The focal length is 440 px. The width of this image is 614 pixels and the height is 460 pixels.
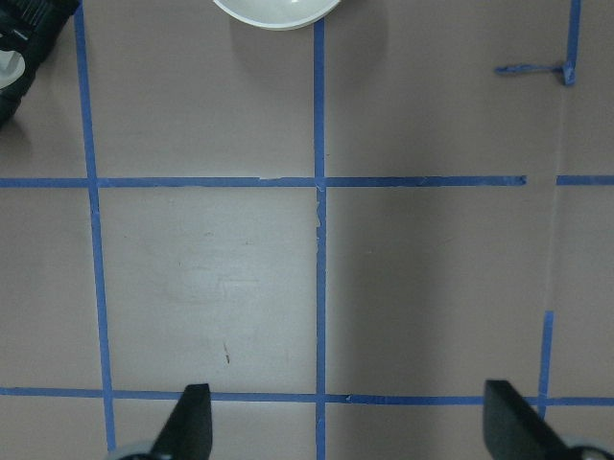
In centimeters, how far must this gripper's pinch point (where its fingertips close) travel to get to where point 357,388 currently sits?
35.2

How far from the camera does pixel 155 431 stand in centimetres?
51.0

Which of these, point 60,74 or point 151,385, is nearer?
point 60,74

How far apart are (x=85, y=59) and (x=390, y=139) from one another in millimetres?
321

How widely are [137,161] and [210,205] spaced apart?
3.48 inches

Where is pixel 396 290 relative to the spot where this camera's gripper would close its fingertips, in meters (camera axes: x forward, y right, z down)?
(0.311, 0.079, 0.007)

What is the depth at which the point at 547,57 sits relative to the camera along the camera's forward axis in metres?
0.43

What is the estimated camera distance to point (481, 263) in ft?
1.51

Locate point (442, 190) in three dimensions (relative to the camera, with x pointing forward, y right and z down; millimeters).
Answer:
(453, 134, -40)

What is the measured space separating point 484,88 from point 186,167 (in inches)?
12.22

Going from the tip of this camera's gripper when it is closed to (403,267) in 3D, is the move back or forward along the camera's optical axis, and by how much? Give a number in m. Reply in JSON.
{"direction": "forward", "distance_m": 0.307}

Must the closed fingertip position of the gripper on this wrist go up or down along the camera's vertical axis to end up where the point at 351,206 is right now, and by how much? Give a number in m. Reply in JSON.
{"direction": "up", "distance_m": 0.082}

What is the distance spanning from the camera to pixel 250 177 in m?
0.46

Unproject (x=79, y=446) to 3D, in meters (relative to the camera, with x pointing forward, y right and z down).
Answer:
(0.517, -0.272, 0.254)

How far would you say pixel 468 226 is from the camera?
45.7cm

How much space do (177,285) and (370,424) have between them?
265mm

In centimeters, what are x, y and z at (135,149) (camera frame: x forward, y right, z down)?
(46.2, -18.3, -8.4)

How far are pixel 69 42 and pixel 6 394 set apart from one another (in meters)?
0.40

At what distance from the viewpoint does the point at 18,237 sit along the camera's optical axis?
0.48 meters

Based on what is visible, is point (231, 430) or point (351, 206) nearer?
point (351, 206)

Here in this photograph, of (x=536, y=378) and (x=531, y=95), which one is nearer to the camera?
(x=531, y=95)

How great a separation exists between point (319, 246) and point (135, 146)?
219 millimetres

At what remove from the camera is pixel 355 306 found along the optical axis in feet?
1.56

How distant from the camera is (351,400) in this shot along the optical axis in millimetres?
492

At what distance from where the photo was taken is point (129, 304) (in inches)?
19.20
